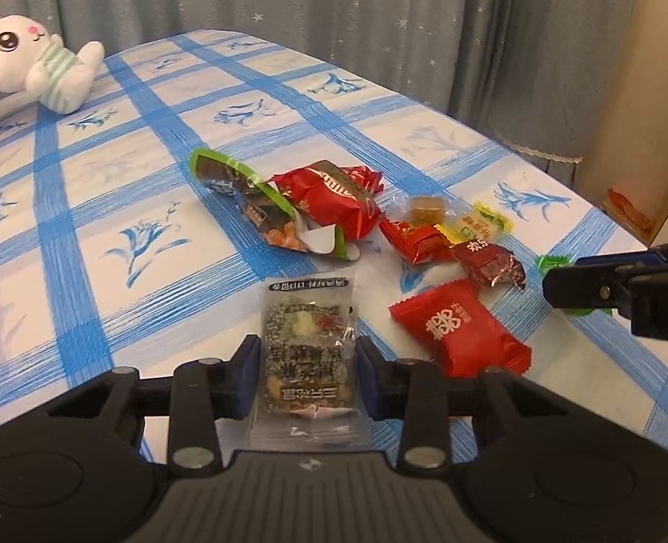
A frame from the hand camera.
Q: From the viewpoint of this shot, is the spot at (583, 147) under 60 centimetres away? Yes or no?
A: No
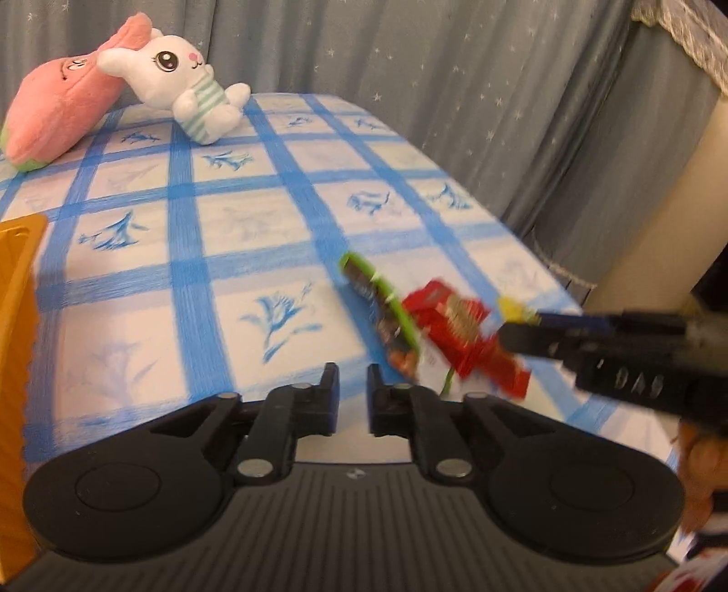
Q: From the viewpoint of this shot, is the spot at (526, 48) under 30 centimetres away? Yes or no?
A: No
